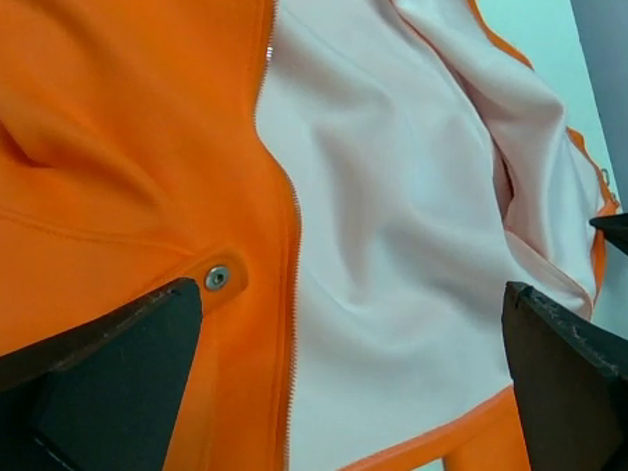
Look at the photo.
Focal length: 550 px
Q: If this photo were printed mirror-reversed across a two-page spread, which page would the snap @ (216, 276) be on, right or left?
A: right
Q: If someone looks at a mirrored copy of this photo, which side, right or left, should they search for the snap @ (216, 276)?
A: right
